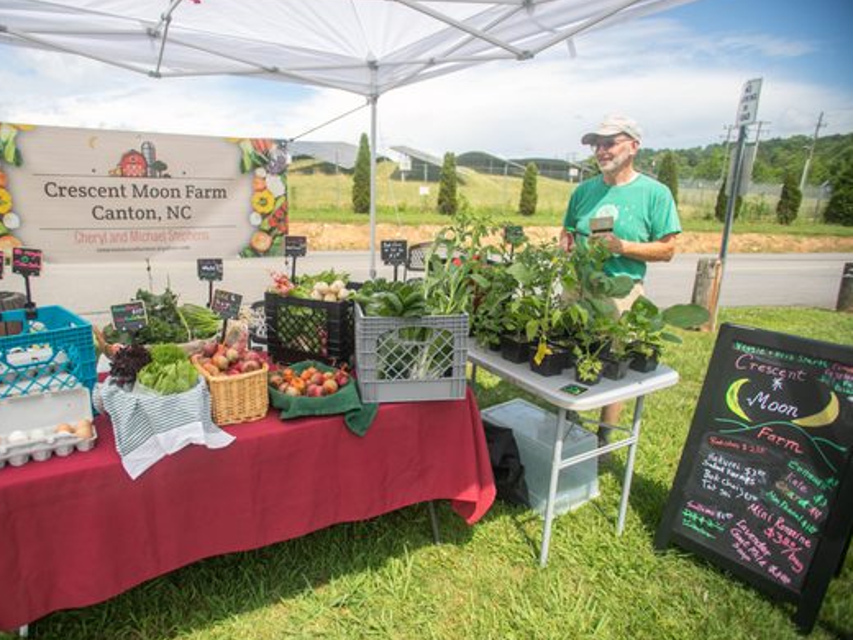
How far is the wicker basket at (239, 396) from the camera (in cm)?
167.3
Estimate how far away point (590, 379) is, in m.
2.031
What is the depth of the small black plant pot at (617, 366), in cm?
206.4
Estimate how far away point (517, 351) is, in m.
2.201
